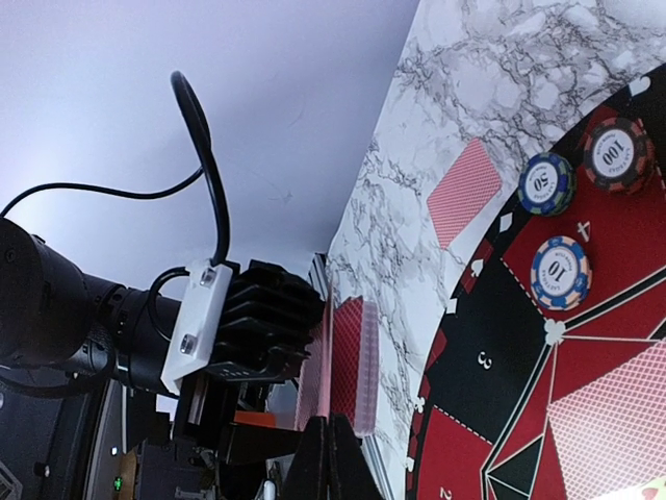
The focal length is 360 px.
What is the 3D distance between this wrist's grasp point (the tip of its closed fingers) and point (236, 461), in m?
0.084

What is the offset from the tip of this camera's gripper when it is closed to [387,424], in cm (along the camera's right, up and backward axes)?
(6.4, -13.2, -24.6)

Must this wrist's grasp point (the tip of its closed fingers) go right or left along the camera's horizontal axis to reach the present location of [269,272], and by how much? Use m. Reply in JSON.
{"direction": "left", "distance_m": 0.020}

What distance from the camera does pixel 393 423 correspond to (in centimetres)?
33.1

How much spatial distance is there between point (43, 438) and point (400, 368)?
4.735 m

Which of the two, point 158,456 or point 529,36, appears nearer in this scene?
point 529,36

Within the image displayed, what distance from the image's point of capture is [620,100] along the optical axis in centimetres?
14.6

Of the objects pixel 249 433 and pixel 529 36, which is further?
pixel 529 36

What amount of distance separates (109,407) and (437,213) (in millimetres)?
5802

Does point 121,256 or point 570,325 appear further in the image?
point 121,256

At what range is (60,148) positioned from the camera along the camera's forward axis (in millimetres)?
483

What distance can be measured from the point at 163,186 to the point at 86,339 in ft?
1.517

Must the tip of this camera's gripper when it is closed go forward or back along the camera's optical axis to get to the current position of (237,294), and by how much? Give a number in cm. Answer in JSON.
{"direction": "forward", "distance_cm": 1.7}

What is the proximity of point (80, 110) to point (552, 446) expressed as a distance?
687 millimetres

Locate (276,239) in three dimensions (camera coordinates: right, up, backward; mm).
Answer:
(-90, 15, -664)

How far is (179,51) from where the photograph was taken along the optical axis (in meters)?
0.440

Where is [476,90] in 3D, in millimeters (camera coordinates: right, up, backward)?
(138, 143, -286)

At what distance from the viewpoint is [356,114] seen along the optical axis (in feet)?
1.783

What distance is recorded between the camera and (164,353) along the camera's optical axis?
16.6 cm

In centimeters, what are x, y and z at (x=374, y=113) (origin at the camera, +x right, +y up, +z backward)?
(7.9, 21.4, -54.5)

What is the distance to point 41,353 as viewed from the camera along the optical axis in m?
0.117

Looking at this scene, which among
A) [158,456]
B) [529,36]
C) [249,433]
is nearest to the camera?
[249,433]

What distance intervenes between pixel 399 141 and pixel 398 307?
20.3cm

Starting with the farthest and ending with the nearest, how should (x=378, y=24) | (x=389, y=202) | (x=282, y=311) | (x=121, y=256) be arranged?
(x=121, y=256) → (x=378, y=24) → (x=389, y=202) → (x=282, y=311)

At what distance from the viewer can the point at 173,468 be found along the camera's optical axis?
2.590 metres

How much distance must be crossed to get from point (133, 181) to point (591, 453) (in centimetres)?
66.6

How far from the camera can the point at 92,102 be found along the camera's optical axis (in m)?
0.453
